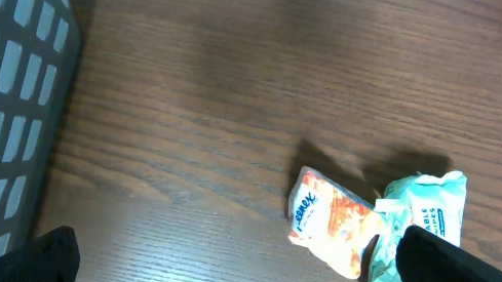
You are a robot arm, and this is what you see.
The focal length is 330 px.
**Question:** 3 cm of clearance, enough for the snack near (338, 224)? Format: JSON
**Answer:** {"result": false}

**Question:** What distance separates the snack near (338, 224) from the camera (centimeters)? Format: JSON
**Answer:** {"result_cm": 21.6}

